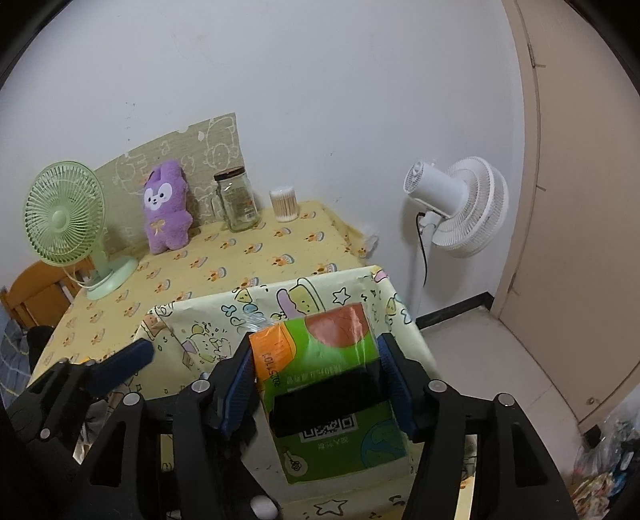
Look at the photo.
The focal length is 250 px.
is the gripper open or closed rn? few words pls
Partly open, around an item

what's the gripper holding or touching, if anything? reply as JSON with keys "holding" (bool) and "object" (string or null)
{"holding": true, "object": "green and orange plastic-wrapped packet with a QR code"}

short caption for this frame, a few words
Robot gripper near a cloth-covered table with fans

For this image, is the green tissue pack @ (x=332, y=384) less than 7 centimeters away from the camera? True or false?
False

